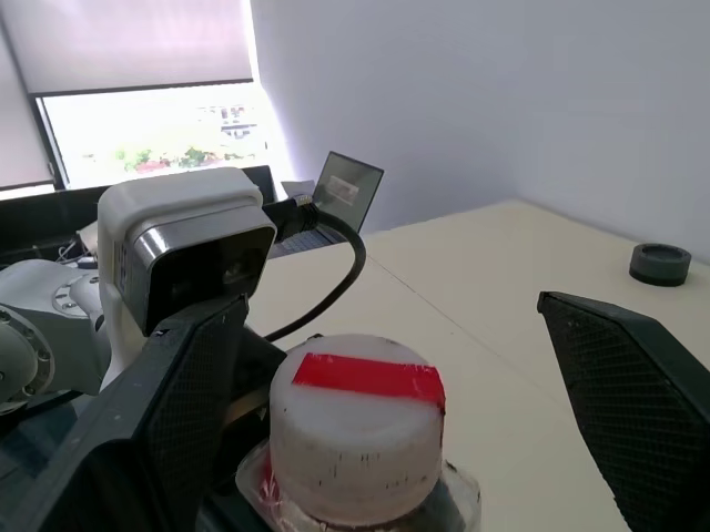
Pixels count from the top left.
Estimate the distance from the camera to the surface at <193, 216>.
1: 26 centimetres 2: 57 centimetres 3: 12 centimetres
3: 12 centimetres
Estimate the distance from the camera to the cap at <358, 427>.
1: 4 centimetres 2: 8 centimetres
2: 8 centimetres
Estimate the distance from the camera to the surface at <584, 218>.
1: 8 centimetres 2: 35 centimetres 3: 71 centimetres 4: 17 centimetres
3: 71 centimetres
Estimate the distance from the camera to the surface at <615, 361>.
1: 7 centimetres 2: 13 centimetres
1: 7 centimetres
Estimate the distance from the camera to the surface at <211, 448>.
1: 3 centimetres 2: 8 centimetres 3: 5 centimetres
2: 8 centimetres
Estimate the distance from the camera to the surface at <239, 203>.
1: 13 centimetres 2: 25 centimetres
1: 13 centimetres
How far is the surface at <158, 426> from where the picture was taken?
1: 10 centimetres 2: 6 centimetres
2: 6 centimetres
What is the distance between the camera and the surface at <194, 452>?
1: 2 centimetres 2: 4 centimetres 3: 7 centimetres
3: 7 centimetres
